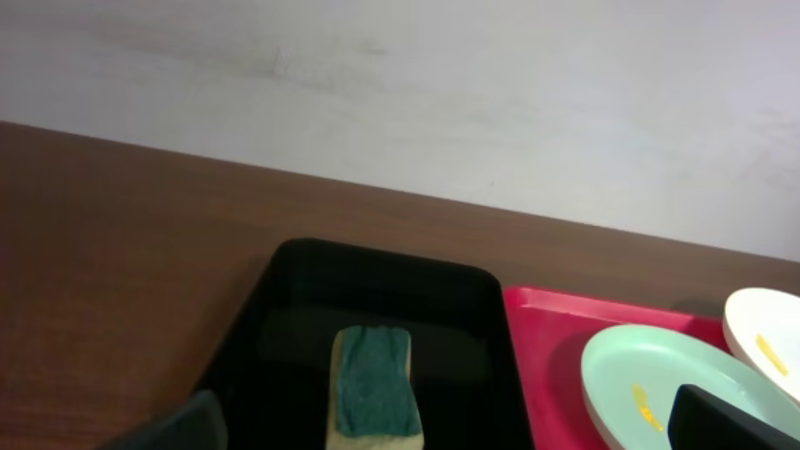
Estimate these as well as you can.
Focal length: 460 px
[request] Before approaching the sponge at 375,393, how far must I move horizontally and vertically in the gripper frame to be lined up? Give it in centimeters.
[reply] 4.5 cm to the left, 12.5 cm down
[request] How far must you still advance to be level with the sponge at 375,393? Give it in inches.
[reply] 5.5 in
